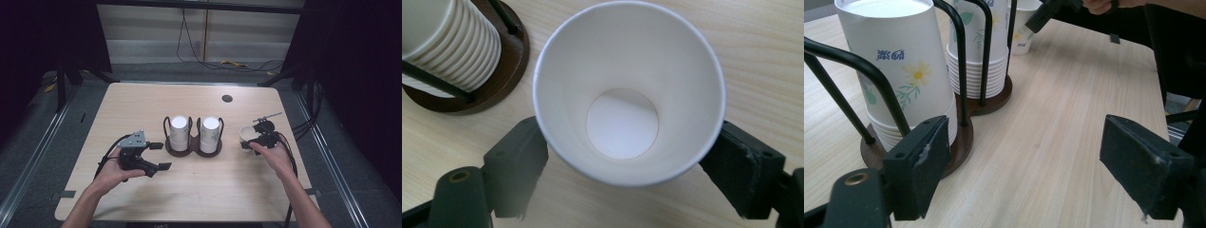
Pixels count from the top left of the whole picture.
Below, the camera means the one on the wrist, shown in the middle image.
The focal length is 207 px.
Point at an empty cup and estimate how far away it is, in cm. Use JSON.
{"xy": [624, 90], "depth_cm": 15.5}
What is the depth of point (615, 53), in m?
0.12
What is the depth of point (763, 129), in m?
0.15
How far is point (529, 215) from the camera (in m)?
0.14
